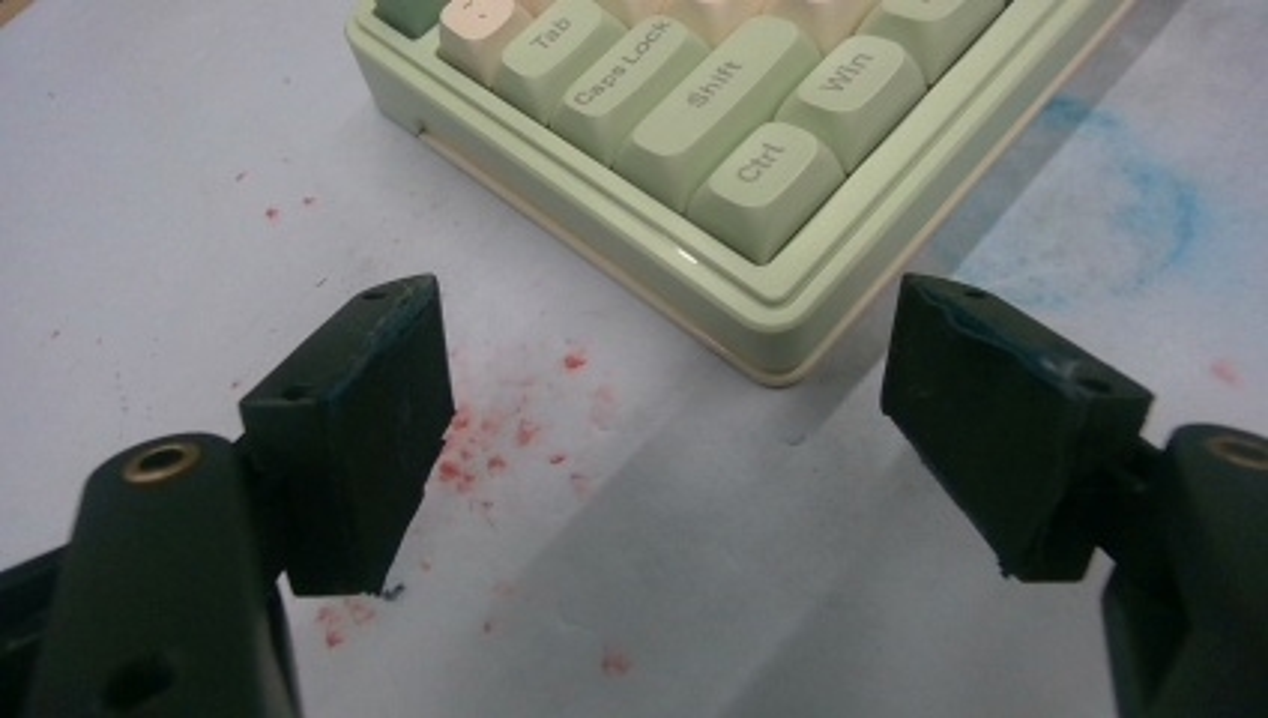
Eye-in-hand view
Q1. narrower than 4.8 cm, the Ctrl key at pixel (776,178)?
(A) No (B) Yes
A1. (B)

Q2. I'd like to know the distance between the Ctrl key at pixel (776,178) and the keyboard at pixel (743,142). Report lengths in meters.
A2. 0.014 m

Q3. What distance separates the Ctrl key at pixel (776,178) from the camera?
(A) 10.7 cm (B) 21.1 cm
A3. (A)

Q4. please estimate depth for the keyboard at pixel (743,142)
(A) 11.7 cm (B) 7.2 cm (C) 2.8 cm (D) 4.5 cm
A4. (A)

